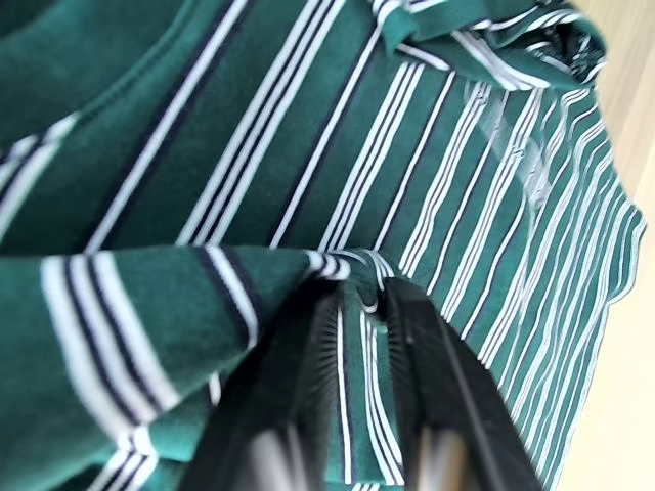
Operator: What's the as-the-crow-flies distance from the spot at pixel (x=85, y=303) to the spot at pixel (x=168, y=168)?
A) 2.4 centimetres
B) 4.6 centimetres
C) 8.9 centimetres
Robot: B
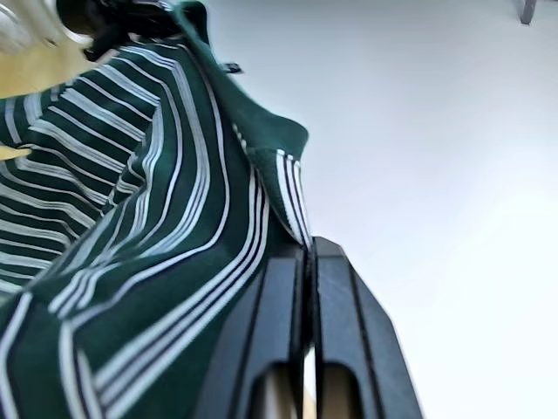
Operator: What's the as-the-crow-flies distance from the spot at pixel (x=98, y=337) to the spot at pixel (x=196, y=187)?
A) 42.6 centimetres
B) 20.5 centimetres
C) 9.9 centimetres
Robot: C
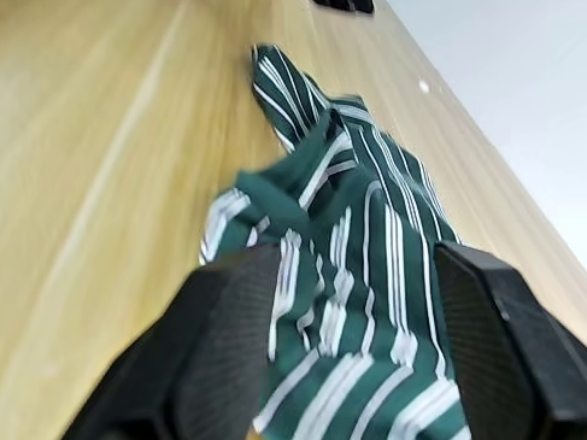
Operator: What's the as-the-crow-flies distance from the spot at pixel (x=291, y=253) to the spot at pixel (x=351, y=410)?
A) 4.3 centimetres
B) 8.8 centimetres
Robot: B
